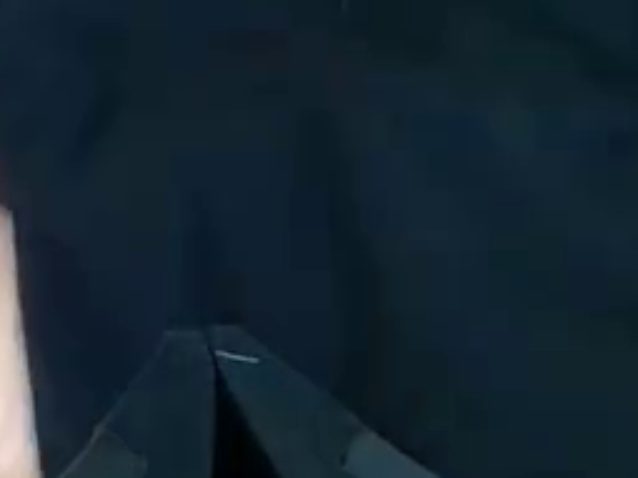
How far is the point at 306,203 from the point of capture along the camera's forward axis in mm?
202

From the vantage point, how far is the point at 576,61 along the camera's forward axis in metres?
0.235

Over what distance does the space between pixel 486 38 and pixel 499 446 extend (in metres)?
0.108

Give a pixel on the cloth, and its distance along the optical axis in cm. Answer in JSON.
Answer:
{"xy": [426, 166], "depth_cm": 21.2}

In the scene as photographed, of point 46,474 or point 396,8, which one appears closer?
point 46,474

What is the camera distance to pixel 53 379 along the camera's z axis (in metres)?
0.176

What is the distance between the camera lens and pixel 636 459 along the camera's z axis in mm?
193

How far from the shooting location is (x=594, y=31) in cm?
23.9

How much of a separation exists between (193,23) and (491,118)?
8.1 centimetres

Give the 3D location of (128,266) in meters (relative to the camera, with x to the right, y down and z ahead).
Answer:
(-0.045, 0.006, 0.188)

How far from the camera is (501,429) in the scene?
19.0 centimetres

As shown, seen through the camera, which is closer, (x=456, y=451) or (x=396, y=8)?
(x=456, y=451)

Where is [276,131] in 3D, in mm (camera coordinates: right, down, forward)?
(-11, -27, 209)

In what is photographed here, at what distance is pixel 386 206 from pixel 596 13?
0.086 meters

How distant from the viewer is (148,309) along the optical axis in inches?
7.31

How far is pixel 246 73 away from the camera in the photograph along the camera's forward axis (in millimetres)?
215

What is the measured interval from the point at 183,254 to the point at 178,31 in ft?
0.214
